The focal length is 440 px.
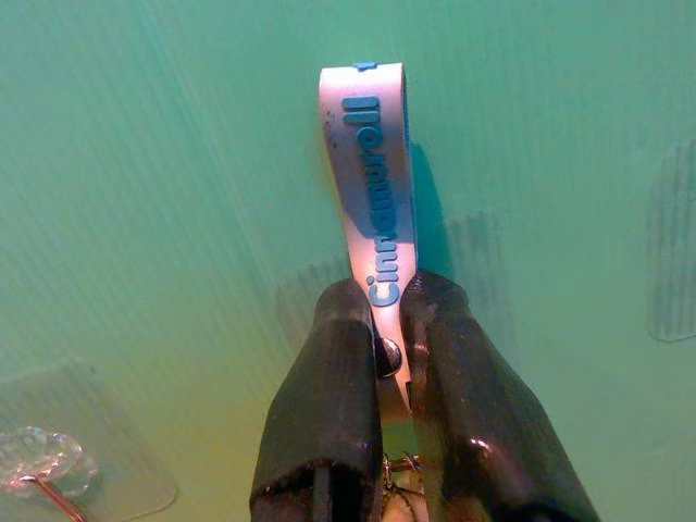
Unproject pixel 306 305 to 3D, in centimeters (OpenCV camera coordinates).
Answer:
(-0.9, 0.9, 8.8)

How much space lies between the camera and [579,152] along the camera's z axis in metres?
0.083

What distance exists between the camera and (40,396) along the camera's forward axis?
0.096 metres

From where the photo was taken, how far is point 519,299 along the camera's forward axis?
0.093 metres

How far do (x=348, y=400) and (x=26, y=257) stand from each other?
0.068 meters

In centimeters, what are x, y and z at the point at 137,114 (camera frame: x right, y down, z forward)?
(-3.6, -2.5, 7.5)

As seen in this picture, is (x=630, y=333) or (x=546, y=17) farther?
(x=630, y=333)

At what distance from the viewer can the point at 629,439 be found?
11.4cm

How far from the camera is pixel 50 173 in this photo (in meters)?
0.078

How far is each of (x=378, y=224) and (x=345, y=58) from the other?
0.031 metres

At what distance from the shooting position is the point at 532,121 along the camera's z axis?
0.080 m

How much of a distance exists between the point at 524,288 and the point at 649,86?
4.3 cm

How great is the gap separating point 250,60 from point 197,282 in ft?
0.141

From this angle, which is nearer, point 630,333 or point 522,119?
point 522,119

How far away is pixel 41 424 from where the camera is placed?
0.099 meters

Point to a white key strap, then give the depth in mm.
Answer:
(370, 162), 82 mm

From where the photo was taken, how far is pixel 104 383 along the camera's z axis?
3.80 inches

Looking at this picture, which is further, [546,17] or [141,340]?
[141,340]
